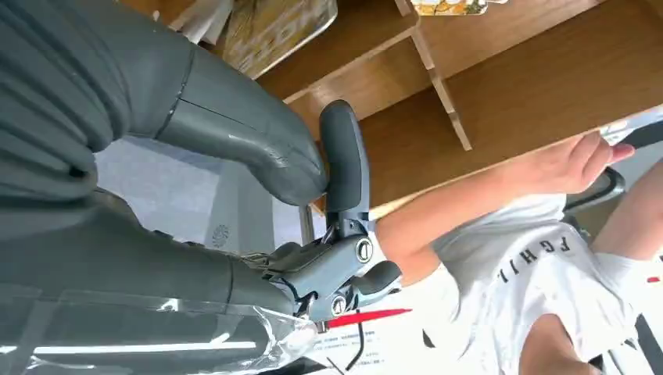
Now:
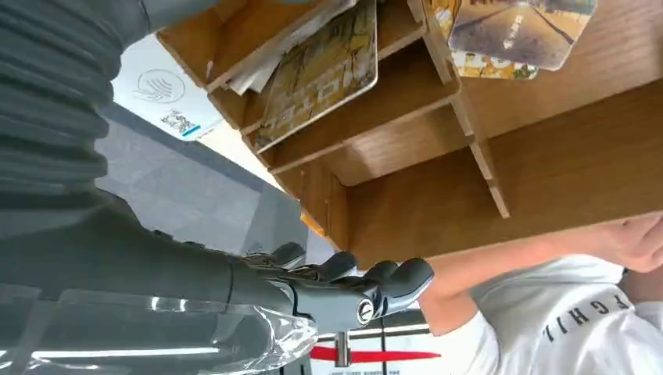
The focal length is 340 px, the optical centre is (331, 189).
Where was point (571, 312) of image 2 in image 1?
[522, 253]
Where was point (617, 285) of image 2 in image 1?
[562, 221]
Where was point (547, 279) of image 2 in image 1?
[499, 224]
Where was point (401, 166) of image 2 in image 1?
[364, 114]
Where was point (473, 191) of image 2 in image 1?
[435, 132]
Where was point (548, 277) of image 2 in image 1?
[500, 222]
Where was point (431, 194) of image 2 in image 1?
[396, 137]
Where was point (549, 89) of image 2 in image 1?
[499, 23]
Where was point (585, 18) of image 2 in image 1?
out of view
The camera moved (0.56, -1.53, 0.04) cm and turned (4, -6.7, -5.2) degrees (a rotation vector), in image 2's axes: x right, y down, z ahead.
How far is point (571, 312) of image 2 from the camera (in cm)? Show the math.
Match in image 1: (522, 253)
Lens distortion: small
With the camera's turn undone = (522, 253) rotated by (-4, 6.7, 5.2) degrees = (574, 305)
Disparity in y = 305 − 312 = -7 px, too small to triangulate
Estimated depth ≈ 67.1 cm
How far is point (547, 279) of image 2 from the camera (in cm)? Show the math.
Match in image 1: (499, 224)
Lens distortion: small
With the camera's turn undone = (499, 224) rotated by (-4, 6.7, 5.2) degrees = (549, 270)
Disparity in y = 270 − 279 = -9 px, too small to triangulate
Estimated depth ≈ 70.4 cm
